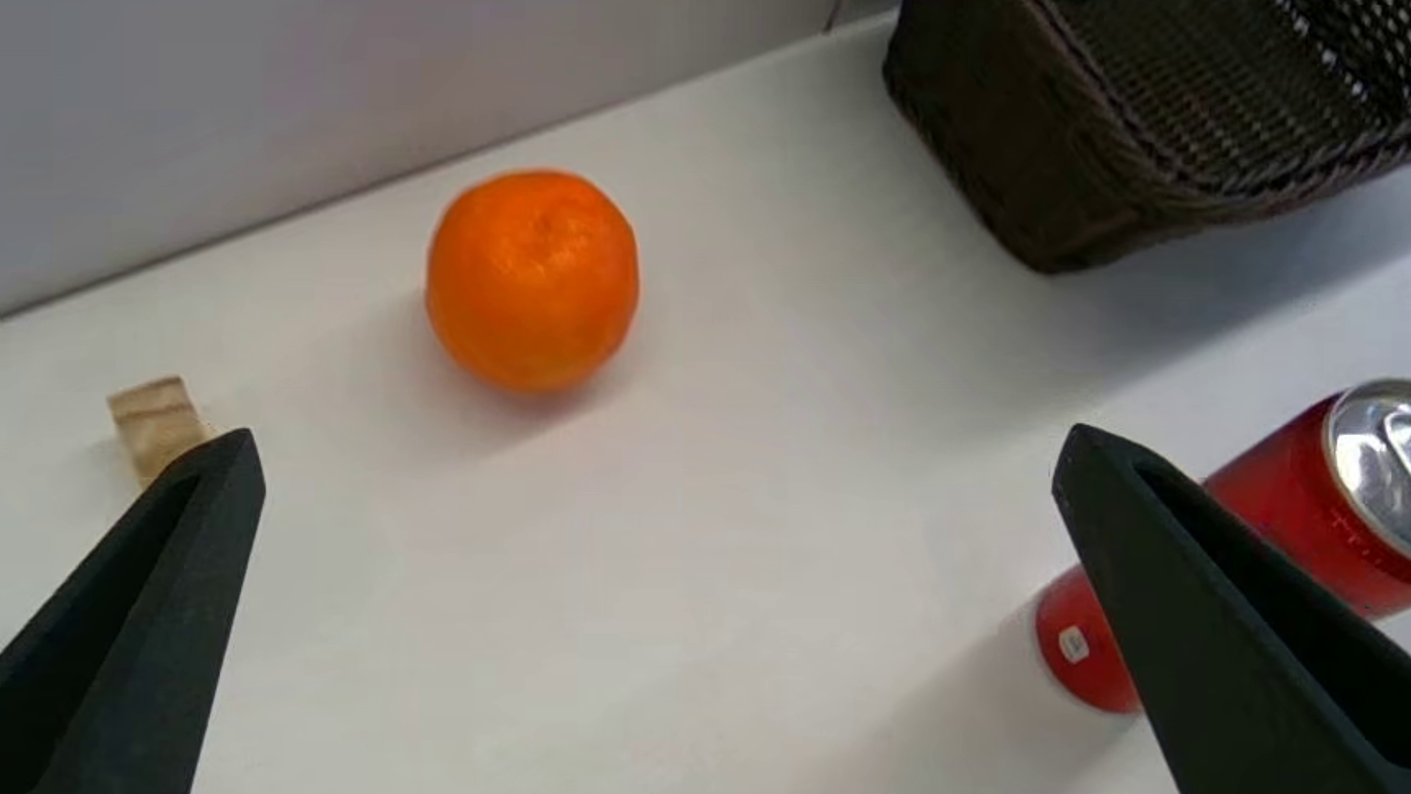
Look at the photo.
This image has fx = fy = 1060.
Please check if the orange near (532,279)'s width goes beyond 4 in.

no

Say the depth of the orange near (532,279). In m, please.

0.344 m

